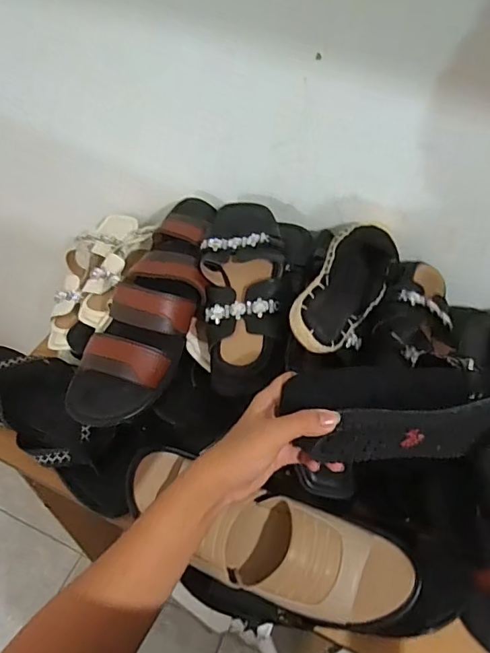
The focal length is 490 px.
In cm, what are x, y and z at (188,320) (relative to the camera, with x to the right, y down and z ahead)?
(-6.8, -0.7, 58.8)

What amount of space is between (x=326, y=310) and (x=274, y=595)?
0.936 feet

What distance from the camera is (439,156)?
1.805 ft

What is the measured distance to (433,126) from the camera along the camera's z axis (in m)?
0.53

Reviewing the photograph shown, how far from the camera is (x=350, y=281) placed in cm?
54.9

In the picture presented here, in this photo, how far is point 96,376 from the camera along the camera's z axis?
0.55 meters

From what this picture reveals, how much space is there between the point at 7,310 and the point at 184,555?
1.57 metres

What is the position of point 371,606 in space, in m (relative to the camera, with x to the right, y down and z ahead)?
(0.124, 0.275, 0.477)

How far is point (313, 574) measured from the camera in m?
0.47

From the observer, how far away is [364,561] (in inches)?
18.80

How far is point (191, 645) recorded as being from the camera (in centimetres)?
113.4

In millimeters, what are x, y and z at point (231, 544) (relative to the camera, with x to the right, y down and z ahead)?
(-14, 226, 503)

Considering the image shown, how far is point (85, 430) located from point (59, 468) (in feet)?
0.18

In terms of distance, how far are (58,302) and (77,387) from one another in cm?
21.8

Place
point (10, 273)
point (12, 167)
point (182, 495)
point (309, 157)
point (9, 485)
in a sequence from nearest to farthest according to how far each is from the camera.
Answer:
1. point (182, 495)
2. point (309, 157)
3. point (9, 485)
4. point (12, 167)
5. point (10, 273)

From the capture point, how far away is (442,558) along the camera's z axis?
516mm

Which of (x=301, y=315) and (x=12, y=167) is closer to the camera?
(x=301, y=315)

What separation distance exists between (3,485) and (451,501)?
1233 mm

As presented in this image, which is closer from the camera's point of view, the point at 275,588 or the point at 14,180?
the point at 275,588

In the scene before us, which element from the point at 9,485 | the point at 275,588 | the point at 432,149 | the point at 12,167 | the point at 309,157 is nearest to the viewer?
the point at 275,588

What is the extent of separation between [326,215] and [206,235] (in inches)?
6.96

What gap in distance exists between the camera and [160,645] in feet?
3.77

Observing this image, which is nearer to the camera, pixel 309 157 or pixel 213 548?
pixel 213 548
